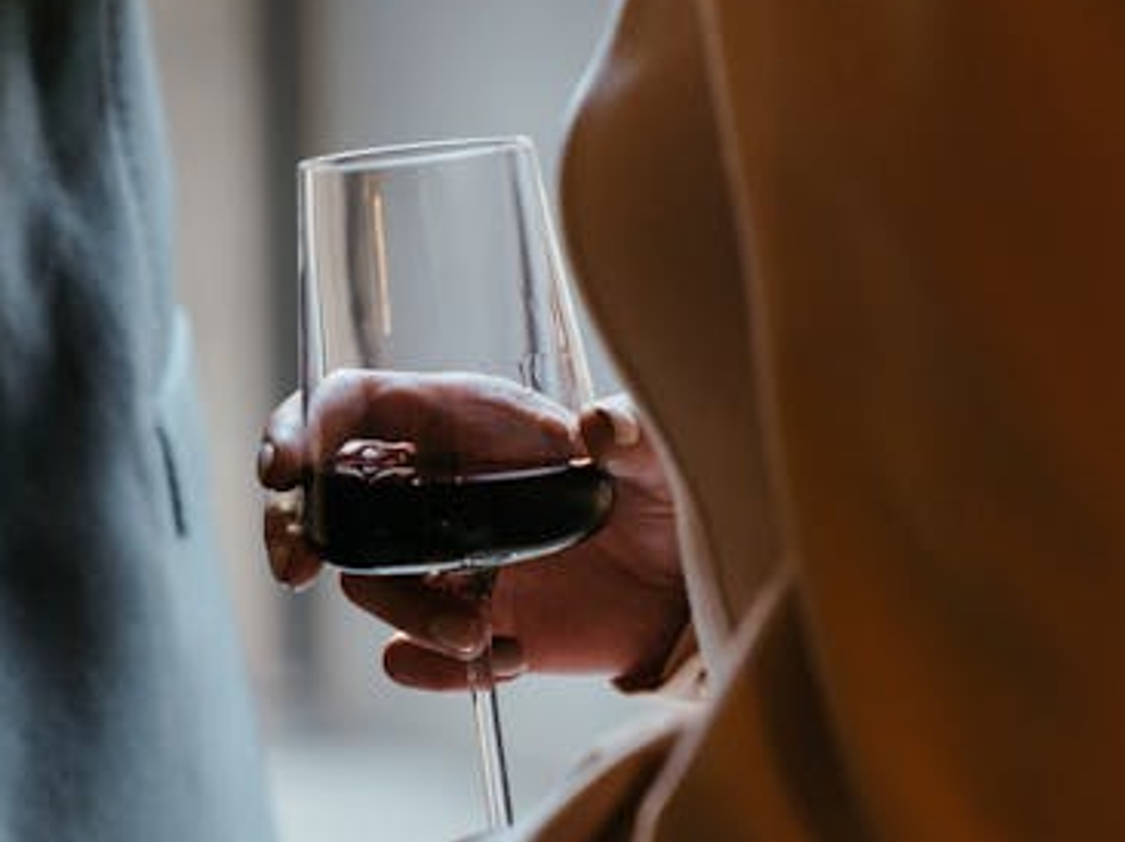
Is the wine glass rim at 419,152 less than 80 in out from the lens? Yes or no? Yes
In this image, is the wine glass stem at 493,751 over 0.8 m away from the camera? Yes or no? Yes
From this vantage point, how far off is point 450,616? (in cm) 145.3 cm
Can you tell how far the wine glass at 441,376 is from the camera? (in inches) 52.6 in
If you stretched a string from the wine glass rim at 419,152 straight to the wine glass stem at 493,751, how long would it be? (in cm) 17.3 cm
